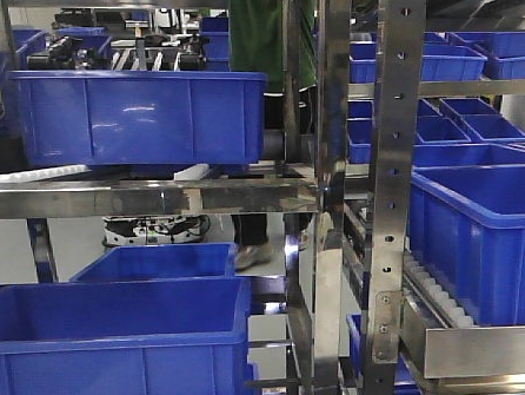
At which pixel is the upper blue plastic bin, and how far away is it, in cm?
(67, 117), 111.2 cm
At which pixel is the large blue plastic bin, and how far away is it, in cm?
(101, 361), 84.7 cm
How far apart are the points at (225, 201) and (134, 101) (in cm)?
48.0
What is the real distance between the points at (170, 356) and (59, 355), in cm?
15.9
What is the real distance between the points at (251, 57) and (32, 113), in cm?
161.7
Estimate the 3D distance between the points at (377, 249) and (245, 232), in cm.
199.1
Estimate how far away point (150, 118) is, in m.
1.114
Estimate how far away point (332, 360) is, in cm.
101.4
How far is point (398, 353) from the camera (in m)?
0.908
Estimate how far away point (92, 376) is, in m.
0.854
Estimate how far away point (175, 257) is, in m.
1.573
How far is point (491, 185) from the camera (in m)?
1.170
